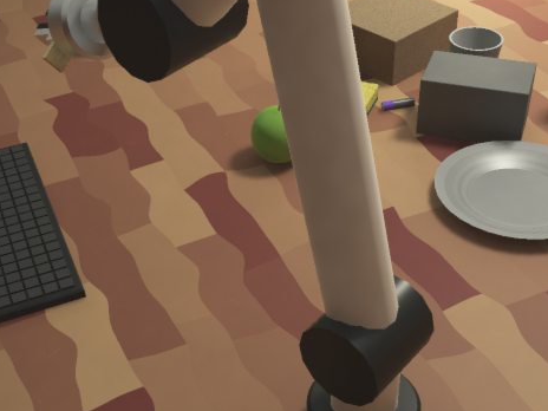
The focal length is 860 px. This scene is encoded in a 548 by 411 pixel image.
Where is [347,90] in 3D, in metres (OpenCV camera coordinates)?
(0.054, -0.085, 0.638)

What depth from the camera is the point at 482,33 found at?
4.394 ft

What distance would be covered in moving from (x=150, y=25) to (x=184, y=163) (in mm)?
576

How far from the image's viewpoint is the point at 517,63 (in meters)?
1.244

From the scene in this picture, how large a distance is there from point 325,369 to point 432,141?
22.65 inches

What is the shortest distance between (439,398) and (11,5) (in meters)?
1.224

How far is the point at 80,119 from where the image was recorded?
4.381 feet

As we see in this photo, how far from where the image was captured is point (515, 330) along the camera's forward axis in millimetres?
949

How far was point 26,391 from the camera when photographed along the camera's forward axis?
0.896m

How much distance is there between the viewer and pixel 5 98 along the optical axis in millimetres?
1397

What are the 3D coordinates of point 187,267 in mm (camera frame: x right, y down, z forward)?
(-107, 76, 1048)

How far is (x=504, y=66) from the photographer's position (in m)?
1.238

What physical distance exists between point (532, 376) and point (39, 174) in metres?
0.722

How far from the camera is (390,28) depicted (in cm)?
137.0

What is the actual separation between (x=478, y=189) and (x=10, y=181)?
0.640m

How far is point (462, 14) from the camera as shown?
5.181 feet

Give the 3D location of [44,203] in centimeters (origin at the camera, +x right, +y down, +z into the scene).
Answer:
(-30.9, -0.3, 113.9)
